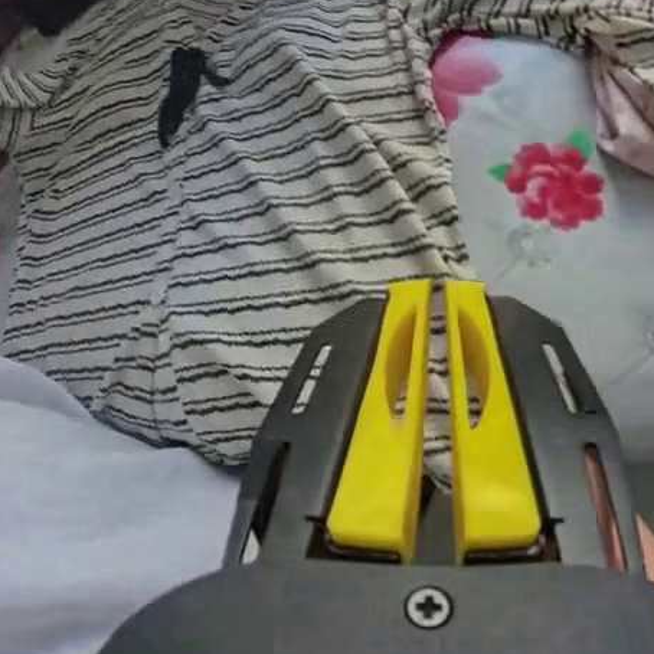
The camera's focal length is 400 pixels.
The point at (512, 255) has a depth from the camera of 11 inches.
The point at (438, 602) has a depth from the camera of 2 inches.
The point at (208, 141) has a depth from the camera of 16 inches.
